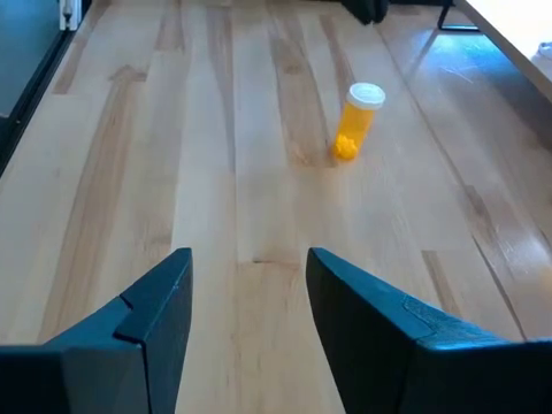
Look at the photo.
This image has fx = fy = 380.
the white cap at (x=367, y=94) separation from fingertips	22 cm
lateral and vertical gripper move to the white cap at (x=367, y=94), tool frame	right by 10 cm, up by 4 cm
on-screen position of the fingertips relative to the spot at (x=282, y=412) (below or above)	above
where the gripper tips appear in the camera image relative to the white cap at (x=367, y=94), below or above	below
